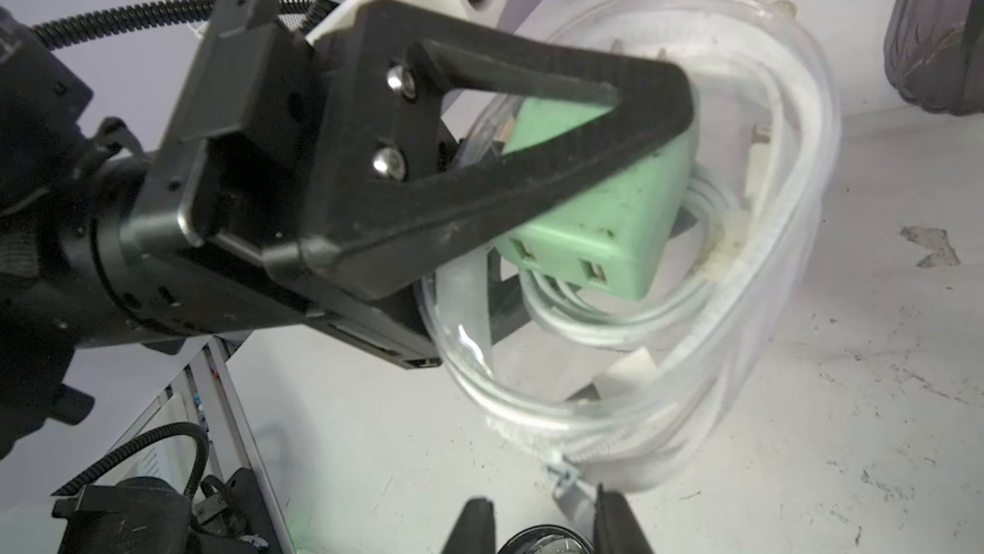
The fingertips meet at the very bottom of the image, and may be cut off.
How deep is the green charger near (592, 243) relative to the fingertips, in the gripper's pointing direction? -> The green charger near (592, 243): 2.6 cm.
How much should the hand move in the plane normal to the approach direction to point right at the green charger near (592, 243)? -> It's 1.0 cm right and 4.4 cm up.
